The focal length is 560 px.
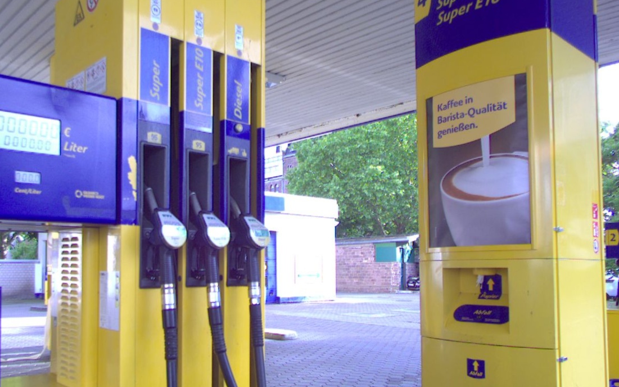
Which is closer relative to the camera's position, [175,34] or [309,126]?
[175,34]

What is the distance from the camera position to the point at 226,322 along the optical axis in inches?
407

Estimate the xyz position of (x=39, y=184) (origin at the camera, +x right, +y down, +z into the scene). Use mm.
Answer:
(-711, -27, 1393)

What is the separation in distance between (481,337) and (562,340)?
163 cm

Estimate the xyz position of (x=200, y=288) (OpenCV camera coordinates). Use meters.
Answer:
(-2.05, 1.71, 10.25)

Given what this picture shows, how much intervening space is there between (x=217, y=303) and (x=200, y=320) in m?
0.46

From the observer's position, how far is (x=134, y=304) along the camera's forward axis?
20412 mm

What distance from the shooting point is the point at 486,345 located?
11242 mm

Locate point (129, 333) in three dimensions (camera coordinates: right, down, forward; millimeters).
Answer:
(-3860, 2879, 11437)

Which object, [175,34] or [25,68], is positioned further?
[175,34]

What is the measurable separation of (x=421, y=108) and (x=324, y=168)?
118 feet

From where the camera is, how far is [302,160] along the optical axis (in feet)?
150

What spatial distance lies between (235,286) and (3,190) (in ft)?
31.7

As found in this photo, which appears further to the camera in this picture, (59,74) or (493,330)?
(493,330)

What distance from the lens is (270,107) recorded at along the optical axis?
6.71ft

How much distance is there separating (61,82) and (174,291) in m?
18.9

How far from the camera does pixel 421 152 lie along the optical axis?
4060 mm

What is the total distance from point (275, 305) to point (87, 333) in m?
14.2

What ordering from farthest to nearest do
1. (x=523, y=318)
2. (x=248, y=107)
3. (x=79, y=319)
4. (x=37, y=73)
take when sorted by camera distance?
(x=523, y=318) > (x=79, y=319) > (x=248, y=107) > (x=37, y=73)

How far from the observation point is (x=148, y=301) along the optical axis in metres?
19.9

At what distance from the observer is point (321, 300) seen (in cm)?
2493

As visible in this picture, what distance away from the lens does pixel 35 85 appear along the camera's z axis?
144 centimetres

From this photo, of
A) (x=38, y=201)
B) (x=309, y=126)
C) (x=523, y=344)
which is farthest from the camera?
(x=309, y=126)
